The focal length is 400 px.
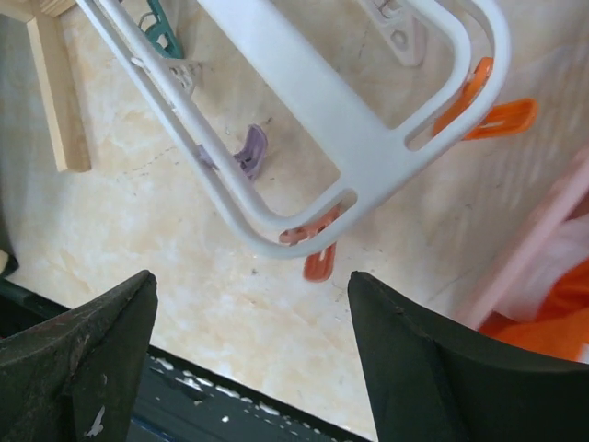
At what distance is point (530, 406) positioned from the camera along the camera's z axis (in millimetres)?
56

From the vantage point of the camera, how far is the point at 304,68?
16.9cm

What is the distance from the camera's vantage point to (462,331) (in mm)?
91

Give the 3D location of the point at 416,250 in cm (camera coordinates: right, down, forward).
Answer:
(6.9, 1.7, 23.4)

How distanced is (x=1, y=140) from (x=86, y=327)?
38.1 cm

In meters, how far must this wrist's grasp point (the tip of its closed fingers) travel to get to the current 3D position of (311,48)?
0.100

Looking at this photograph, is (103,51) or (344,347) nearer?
(344,347)

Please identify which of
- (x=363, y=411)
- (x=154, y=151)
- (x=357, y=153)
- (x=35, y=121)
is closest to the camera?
(x=357, y=153)

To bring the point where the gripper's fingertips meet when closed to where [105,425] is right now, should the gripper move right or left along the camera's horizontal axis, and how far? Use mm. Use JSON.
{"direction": "left", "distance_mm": 33}

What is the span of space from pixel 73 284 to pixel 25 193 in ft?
0.333

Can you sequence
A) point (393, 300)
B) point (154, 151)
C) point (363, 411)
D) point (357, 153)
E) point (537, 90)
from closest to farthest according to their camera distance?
point (393, 300), point (357, 153), point (537, 90), point (363, 411), point (154, 151)

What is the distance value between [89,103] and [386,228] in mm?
258

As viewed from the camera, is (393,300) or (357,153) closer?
(393,300)

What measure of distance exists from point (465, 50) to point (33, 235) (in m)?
0.382

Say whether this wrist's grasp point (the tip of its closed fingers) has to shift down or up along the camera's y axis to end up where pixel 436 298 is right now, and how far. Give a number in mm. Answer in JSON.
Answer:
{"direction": "down", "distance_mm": 23}

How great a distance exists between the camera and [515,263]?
14.3cm

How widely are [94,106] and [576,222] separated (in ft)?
1.090

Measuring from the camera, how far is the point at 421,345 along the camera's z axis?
8.7cm

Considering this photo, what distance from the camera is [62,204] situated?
34.1 cm

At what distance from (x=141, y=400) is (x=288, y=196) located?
8.42 inches

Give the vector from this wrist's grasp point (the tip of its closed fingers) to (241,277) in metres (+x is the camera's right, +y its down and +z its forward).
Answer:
(-0.023, 0.018, 0.130)

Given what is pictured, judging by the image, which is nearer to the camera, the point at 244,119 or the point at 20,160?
the point at 244,119

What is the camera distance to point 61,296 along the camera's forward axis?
352 mm

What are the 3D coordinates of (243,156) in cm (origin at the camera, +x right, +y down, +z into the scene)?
(-3.3, -4.1, 25.3)

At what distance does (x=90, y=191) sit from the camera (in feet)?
1.069

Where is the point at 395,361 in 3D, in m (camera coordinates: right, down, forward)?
(0.026, 0.036, 0.103)

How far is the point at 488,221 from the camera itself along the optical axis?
0.719 feet
